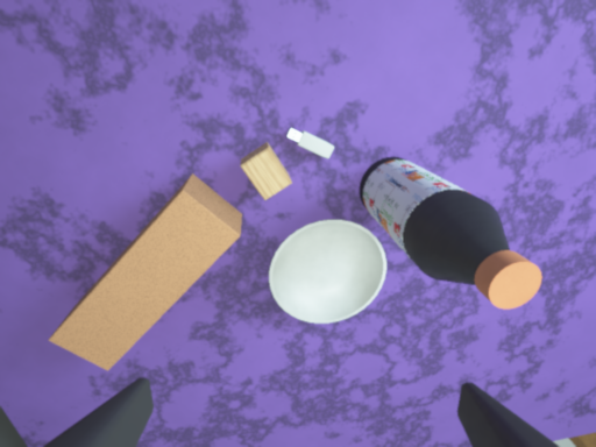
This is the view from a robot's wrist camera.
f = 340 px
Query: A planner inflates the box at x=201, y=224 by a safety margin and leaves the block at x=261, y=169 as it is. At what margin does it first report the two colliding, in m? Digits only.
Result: 0.032
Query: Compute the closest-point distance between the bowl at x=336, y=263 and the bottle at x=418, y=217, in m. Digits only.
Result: 0.013
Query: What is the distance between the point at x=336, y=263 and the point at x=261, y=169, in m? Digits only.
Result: 0.142
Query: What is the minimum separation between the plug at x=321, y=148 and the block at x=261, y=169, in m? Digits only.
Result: 0.018
